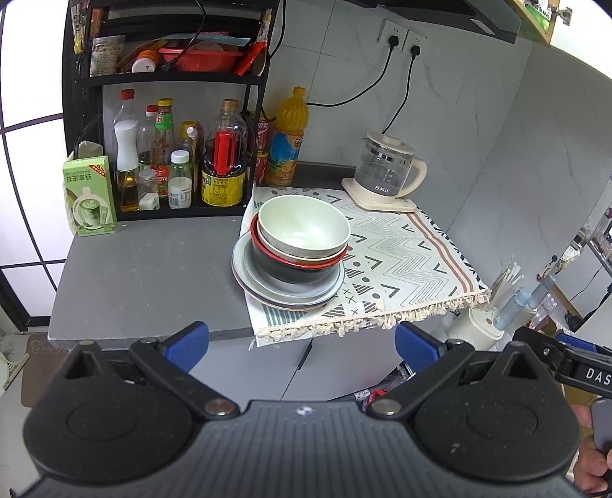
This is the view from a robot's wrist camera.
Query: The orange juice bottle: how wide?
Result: 7.5 cm
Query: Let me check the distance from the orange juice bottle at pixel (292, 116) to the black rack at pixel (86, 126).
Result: 49.1 cm
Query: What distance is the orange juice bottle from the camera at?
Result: 64.7 cm
